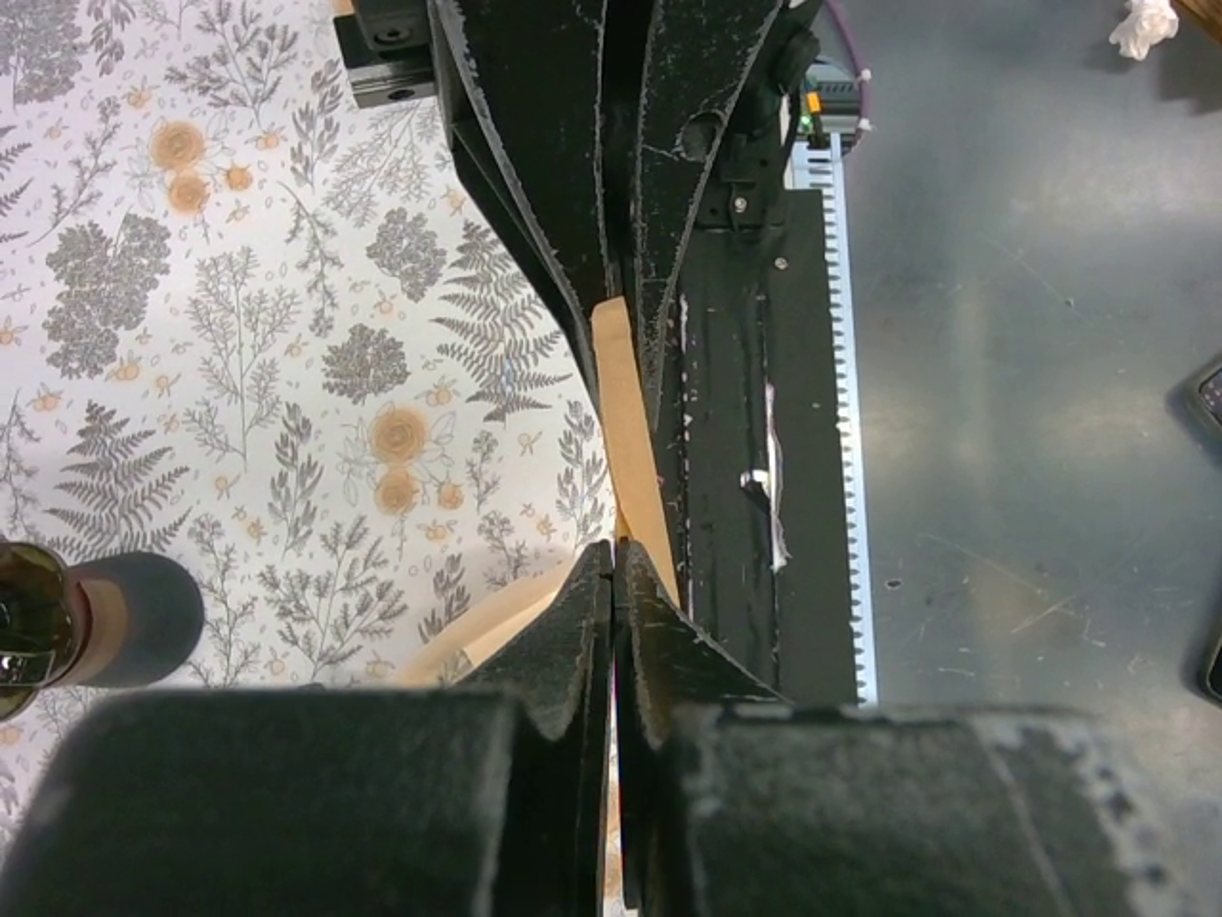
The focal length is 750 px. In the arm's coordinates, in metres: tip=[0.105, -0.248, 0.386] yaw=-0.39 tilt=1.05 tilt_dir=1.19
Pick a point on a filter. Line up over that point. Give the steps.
Filter: pixel (632, 444)
Going straight down, the gripper lands at: (623, 589)
Offset right in the image ≈ 0.003 m
Offset up in the image ≈ 0.023 m
Image right, in the arm's axes = (cos(yaw), sin(yaw)) = (cos(-0.39), sin(-0.39)) = (0.925, -0.380)
Image up, in the arm's axes = (-sin(yaw), cos(yaw)) = (0.380, 0.925)
Move = offset right × image right + offset up × image up = 0.003 × (0.925, -0.380) + 0.023 × (0.380, 0.925) = (0.012, 0.020) m
New position = tip + move = (0.105, -0.248) + (0.012, 0.020) = (0.117, -0.228) m
Distance to move = √(0.012² + 0.020²) = 0.023 m
Lined up to begin with (within 0.02 m)? 0.023 ≥ 0.02, so no
